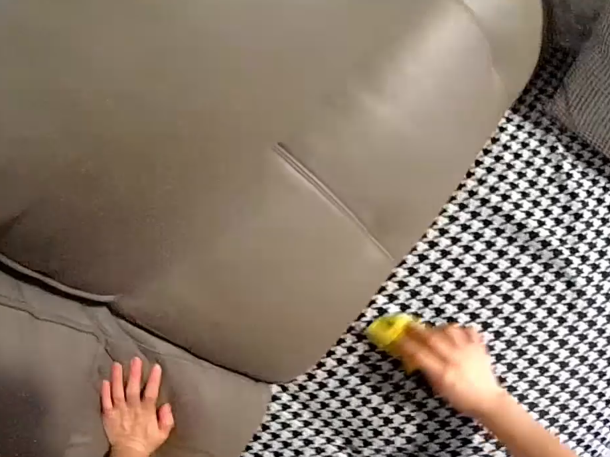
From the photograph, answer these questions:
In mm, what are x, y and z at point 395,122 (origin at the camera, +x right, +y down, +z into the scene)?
(99, -118, 433)

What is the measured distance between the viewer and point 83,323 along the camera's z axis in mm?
409

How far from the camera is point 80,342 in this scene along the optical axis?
40.8cm

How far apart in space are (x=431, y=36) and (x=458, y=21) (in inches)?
2.04

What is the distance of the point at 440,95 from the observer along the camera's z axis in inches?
17.61

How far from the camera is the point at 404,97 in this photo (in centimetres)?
42.9

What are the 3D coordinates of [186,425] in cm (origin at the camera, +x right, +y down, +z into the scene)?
(-17.3, 27.4, 51.2)

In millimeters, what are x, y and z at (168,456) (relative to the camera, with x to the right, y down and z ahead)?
(-209, 331, 512)

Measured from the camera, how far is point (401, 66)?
41.9cm

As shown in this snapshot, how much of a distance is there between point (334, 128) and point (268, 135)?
0.069 meters

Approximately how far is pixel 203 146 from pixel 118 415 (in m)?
0.378

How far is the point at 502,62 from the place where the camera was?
48.4 centimetres

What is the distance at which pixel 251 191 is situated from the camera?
1.379 feet

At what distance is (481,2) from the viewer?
17.35 inches

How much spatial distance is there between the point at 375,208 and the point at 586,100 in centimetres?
39.2

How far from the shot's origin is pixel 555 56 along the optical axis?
0.597 metres

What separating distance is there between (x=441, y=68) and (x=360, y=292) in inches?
11.88

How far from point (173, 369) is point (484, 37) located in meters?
0.596
